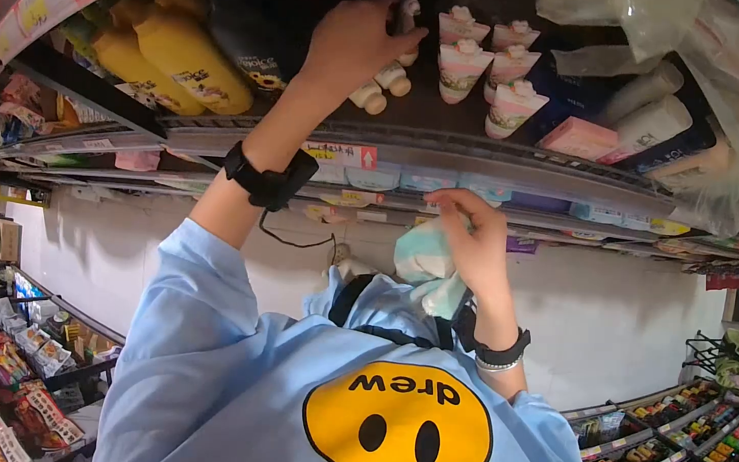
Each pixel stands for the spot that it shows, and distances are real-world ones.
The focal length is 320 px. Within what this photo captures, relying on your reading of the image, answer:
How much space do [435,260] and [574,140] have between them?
199 millimetres

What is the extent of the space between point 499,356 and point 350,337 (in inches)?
7.01

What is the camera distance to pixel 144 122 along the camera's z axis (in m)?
0.35

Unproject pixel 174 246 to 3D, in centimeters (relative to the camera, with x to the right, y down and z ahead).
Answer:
(-18.2, 1.6, 25.3)

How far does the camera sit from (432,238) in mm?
304

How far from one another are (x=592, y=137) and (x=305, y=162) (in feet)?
0.98

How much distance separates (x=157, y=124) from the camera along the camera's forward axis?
14.38 inches

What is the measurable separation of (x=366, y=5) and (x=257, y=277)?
65.87 inches

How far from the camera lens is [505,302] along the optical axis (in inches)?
11.55

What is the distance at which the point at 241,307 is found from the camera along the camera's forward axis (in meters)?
0.28

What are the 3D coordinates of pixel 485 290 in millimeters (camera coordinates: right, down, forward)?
(113, 59, 289)

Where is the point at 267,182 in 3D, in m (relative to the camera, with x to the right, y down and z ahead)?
(-0.089, -0.042, 0.263)

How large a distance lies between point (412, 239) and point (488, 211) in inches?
3.12

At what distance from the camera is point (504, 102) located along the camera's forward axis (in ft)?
0.89

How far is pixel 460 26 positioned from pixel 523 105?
0.10 m

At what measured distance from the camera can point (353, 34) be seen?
21.6cm

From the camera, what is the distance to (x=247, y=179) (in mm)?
248

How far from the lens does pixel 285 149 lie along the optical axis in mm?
253
